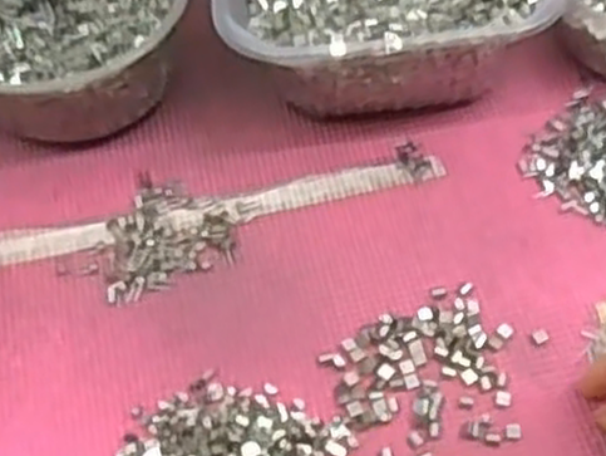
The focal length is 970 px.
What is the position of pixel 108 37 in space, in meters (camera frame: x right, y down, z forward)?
(-0.095, -0.094, 0.508)

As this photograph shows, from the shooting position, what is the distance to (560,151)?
1.639 feet

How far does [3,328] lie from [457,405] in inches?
8.42

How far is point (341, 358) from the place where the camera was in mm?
445

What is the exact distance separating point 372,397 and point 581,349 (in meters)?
0.10

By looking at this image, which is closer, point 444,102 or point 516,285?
point 516,285

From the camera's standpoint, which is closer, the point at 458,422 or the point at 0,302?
the point at 458,422

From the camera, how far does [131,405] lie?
1.460 feet

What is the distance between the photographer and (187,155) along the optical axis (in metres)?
0.53

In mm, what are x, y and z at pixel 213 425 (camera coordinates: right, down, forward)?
(-38, 86, 428)

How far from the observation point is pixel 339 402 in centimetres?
43.2

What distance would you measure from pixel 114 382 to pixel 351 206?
144 mm

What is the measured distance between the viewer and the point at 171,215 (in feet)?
1.64

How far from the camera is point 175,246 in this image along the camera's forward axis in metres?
0.49

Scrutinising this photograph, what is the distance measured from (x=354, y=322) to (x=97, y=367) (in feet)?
0.39

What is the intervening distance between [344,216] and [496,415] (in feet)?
0.43

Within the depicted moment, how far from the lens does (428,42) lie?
467 millimetres

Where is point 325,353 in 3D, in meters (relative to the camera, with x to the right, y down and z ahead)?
(0.011, 0.058, 0.448)

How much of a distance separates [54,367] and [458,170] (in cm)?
22.0

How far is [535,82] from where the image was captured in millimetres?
538

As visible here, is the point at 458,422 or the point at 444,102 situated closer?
the point at 458,422
